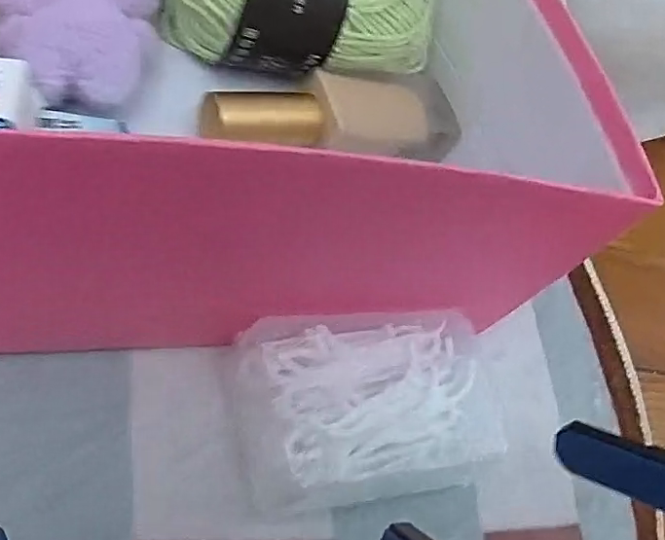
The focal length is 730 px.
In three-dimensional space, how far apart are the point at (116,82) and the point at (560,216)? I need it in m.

0.161 meters

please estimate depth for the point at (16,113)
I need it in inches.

8.3 inches

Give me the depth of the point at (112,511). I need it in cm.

20.0 centimeters

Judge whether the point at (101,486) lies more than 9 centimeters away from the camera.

yes

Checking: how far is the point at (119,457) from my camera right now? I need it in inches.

8.3 inches

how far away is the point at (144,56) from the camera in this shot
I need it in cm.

27.1 centimeters

